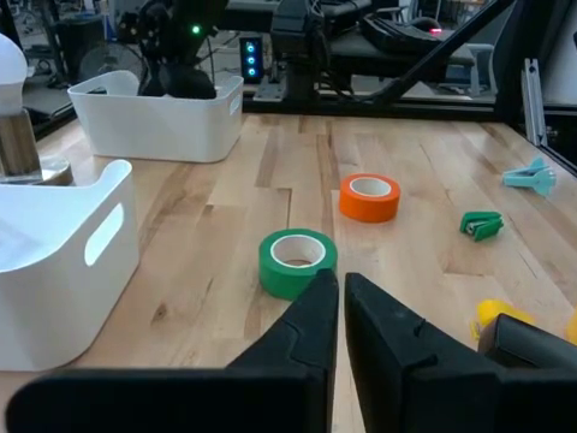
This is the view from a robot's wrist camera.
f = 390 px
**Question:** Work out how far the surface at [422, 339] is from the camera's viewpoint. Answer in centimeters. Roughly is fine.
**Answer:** ~7 centimeters

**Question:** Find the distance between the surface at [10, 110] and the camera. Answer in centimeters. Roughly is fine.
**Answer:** ~39 centimeters

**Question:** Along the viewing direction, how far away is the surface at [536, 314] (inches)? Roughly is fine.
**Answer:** ~11 inches

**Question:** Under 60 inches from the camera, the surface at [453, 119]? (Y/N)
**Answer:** Y

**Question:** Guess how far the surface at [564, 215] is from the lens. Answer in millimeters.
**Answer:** ~403 millimeters

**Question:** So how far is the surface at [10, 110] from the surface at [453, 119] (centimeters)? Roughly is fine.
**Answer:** ~64 centimeters

